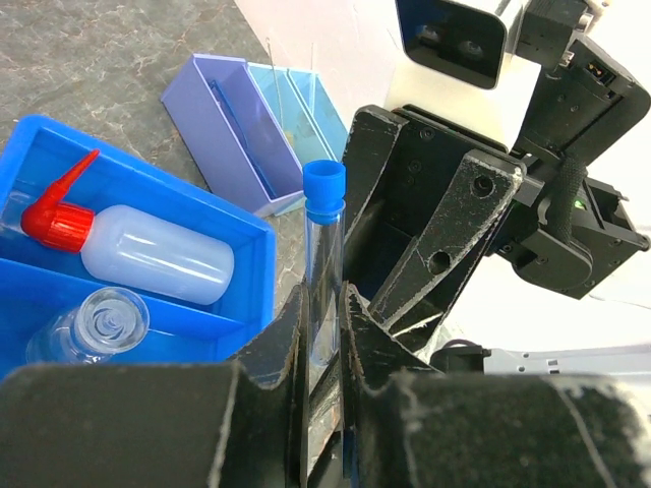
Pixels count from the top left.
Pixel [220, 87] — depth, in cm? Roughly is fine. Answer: 46 centimeters.
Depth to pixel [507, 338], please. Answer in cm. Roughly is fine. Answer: 73 centimeters.
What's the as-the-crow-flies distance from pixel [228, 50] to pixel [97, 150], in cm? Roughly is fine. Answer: 37 centimeters.
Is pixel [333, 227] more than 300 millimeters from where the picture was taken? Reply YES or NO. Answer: NO.
